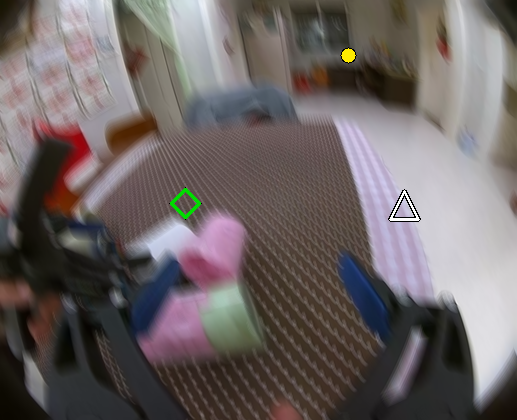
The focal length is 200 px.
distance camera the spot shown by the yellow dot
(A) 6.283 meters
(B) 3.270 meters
(B)
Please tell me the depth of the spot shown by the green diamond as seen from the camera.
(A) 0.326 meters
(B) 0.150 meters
(A)
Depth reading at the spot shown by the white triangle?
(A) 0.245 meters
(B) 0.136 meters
(A)
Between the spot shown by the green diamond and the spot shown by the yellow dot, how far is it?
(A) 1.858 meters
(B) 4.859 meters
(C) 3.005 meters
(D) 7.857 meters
(B)
